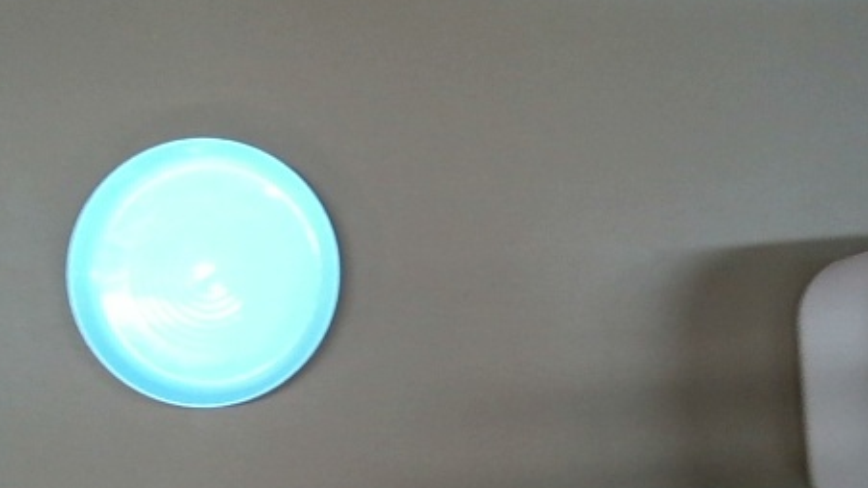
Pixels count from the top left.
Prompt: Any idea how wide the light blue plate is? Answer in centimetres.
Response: about 18.6 centimeters

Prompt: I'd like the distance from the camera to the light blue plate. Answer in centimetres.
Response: about 52.6 centimeters

